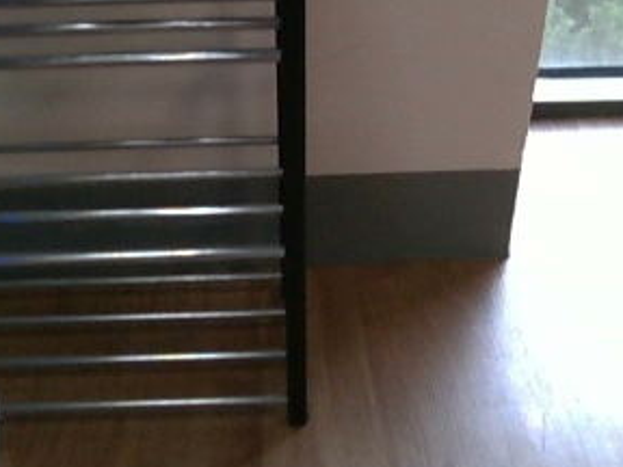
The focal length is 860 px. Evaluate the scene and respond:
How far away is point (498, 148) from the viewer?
0.886 m

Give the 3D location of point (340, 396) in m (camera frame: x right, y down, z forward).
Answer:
(0.027, 0.152, 0.806)

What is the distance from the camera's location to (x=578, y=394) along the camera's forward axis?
81.2cm

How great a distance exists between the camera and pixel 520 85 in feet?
2.776

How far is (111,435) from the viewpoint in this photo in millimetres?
765

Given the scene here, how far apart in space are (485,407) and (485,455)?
58mm

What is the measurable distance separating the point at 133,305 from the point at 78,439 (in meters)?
0.174

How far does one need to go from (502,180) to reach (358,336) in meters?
0.228

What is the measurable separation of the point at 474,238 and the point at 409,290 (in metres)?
0.098

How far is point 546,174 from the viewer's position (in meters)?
1.135

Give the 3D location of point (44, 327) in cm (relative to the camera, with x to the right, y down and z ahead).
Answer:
(-27.2, 9.6, 87.2)

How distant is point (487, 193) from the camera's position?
929 millimetres

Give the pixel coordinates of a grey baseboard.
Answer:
[414, 212]

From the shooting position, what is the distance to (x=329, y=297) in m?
0.924

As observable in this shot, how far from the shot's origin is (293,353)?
74.2cm
